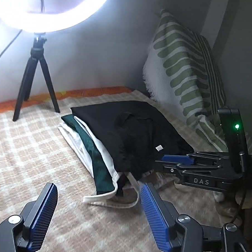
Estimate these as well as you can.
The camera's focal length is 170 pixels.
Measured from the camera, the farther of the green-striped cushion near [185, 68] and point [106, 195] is the green-striped cushion near [185, 68].
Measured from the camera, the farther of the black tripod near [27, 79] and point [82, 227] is the black tripod near [27, 79].
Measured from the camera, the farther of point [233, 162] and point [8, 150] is point [8, 150].
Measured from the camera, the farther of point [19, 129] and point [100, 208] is point [19, 129].
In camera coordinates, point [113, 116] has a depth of 35 centimetres.
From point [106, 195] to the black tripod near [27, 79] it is 30 centimetres.
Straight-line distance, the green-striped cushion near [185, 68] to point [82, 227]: 64 centimetres.
